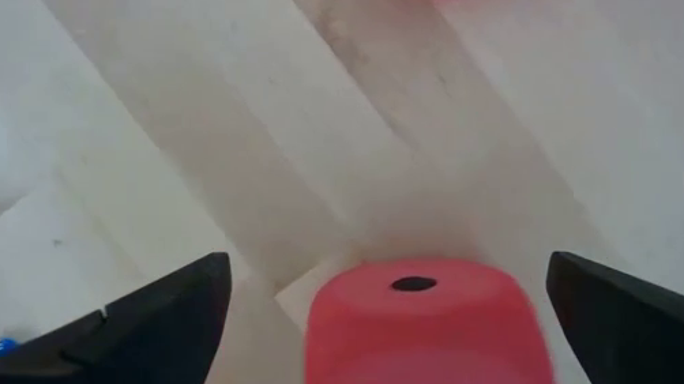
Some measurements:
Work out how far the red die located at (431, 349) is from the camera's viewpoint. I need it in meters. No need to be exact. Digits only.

0.13

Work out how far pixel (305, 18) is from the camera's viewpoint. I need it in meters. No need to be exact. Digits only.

0.20

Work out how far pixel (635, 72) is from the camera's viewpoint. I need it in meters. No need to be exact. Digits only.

0.18

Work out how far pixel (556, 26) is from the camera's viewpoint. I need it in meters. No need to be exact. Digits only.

0.19

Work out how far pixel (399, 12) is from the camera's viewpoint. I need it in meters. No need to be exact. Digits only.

0.19

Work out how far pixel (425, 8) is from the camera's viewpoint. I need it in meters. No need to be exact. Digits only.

0.19

